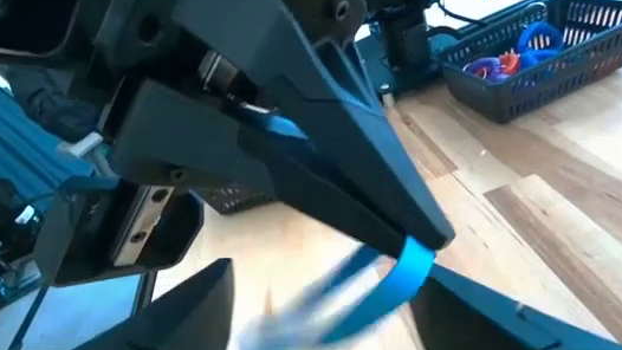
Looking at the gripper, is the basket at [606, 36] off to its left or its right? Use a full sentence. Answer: Relative to my fingers, the basket at [606, 36] is on my right.
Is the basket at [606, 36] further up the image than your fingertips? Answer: Yes.
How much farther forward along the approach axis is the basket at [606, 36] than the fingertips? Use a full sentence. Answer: The approach-axis offset between the TCP and the basket at [606, 36] is 0.259 metres.
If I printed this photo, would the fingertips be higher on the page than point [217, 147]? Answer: No.
